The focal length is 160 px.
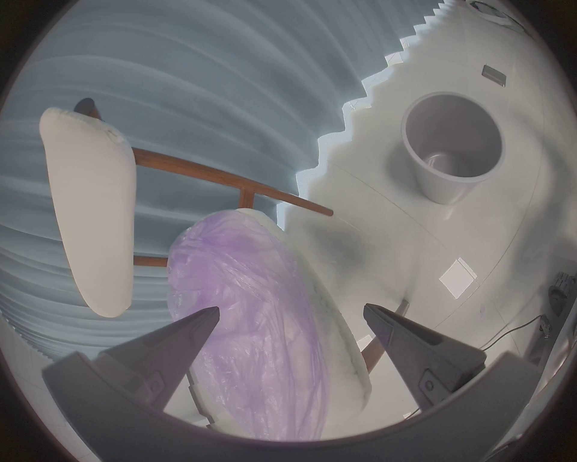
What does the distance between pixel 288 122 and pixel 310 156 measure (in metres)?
0.165

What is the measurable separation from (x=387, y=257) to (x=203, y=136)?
683 mm

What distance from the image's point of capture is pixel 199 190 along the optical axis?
0.486m

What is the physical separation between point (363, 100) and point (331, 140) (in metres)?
0.235

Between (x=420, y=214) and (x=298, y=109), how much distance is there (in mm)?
536

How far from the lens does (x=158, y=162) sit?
187 millimetres

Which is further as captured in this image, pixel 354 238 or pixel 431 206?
pixel 354 238

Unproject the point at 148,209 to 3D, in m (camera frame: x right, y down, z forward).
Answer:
(-0.456, -0.071, 0.395)

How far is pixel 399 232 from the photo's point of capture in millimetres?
428

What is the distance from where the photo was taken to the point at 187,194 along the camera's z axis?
463 millimetres

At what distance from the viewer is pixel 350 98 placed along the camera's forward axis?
0.515 meters

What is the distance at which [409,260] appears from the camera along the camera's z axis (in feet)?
1.296

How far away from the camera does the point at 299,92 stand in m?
0.394

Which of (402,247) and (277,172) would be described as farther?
(277,172)

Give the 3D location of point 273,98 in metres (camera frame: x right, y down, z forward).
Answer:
(-0.050, -0.445, 0.421)

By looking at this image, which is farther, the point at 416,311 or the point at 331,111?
the point at 331,111

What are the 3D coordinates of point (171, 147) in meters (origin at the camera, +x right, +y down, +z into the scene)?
(-0.334, -0.238, 0.343)

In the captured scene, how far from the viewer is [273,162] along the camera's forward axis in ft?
1.891

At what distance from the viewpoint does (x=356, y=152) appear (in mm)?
567

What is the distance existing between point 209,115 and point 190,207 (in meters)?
0.301

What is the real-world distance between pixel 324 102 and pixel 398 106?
0.331m
